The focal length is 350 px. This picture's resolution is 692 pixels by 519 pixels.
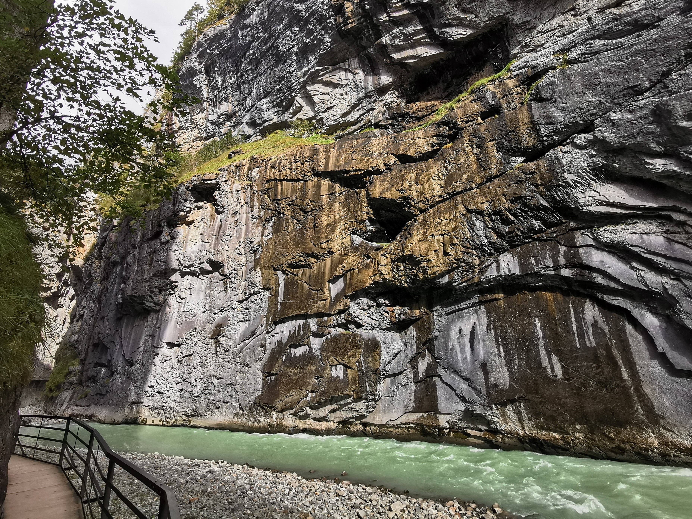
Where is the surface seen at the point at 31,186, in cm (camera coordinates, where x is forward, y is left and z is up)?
(565, 508, 118)

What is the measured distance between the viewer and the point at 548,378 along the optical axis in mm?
8539

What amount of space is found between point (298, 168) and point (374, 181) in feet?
13.0

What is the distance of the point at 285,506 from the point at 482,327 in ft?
21.8

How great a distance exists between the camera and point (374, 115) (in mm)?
17938

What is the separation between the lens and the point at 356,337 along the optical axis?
1186 centimetres

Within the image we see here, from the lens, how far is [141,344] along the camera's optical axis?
1598cm

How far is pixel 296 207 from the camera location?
1492cm

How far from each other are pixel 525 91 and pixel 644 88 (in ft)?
10.3

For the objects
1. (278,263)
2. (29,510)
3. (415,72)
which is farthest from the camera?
(415,72)

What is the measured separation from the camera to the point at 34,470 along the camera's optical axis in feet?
20.9

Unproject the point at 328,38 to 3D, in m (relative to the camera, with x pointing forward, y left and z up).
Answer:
(18.22, 0.91, 11.53)

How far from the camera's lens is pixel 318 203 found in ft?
47.4

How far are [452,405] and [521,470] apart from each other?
97.6 inches

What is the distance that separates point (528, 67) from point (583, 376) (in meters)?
9.37

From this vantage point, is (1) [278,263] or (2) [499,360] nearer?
(2) [499,360]

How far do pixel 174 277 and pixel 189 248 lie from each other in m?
1.47

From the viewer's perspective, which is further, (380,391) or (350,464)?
(380,391)

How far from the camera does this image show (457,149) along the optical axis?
454 inches

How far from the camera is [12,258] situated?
423cm

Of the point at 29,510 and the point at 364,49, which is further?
the point at 364,49

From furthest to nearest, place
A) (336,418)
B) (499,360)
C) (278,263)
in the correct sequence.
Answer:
(278,263) > (336,418) > (499,360)

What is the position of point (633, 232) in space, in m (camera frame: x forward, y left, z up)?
(8.23, -6.77, 0.64)
